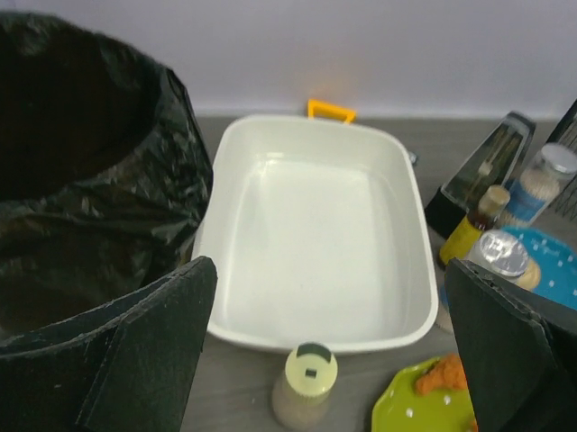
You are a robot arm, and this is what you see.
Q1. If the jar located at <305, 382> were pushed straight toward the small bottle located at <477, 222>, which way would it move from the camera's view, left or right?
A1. Right.

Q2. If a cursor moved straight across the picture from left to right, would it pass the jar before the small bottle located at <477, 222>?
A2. Yes.

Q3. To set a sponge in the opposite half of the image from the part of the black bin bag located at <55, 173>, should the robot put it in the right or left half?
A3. Right.

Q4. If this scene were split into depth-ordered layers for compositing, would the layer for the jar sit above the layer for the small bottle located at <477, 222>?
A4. Yes.

